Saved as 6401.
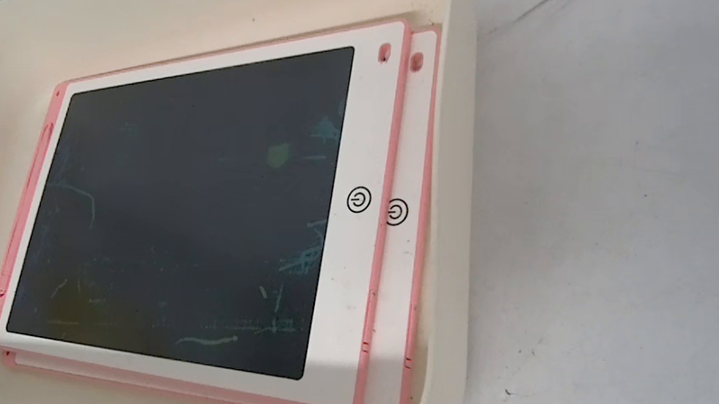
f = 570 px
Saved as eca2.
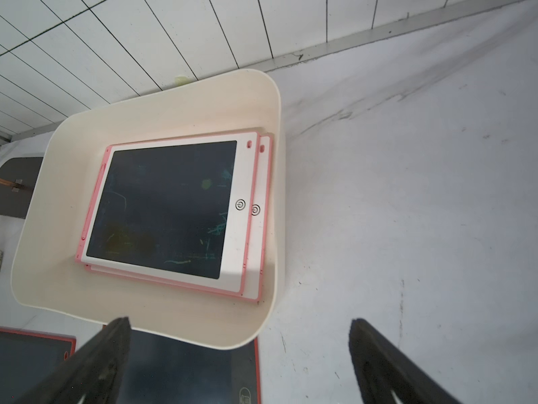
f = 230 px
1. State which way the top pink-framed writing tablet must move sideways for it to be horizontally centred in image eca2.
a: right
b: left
a: right
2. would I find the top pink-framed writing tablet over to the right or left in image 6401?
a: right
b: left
b: left
